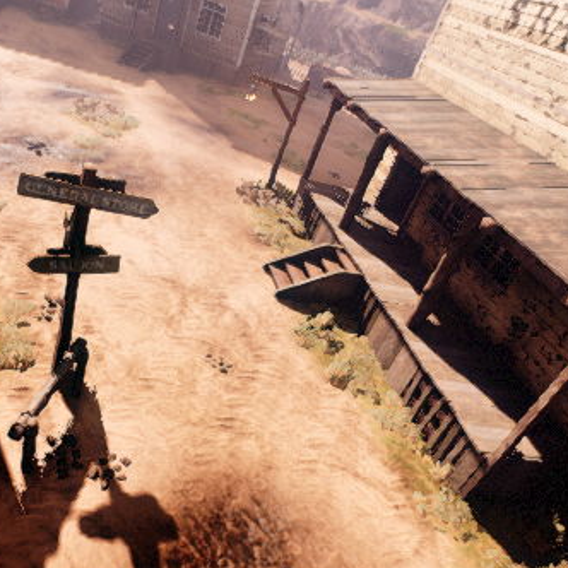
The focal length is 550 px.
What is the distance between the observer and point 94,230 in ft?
39.0

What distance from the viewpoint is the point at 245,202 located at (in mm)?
15857

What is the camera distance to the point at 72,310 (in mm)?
7268

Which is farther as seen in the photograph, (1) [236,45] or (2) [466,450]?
(1) [236,45]

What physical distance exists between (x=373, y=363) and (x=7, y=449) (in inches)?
275

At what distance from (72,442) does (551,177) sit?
8.90m

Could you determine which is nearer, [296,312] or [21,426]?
[21,426]

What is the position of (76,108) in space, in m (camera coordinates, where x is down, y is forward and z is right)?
(-5.77, 17.53, -6.90)

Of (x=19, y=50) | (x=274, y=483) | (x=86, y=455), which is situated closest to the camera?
(x=86, y=455)

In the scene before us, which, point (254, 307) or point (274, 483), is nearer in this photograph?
point (274, 483)

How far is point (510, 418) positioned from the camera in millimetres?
9432

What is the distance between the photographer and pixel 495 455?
27.4 feet

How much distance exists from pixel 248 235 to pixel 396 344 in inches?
205

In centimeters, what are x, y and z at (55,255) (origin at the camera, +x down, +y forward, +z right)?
(-36, 665, -293)

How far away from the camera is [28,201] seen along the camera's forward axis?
11963mm

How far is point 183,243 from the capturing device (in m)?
12.8

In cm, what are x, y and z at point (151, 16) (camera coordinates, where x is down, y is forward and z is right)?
(-1335, 2745, -676)

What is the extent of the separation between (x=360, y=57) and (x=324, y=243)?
33012mm

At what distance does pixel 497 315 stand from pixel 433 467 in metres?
3.64

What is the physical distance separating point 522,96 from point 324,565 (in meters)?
9.67

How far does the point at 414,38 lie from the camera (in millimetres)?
42757

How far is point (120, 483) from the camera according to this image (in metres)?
6.75

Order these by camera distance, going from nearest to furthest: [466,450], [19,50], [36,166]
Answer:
1. [466,450]
2. [36,166]
3. [19,50]
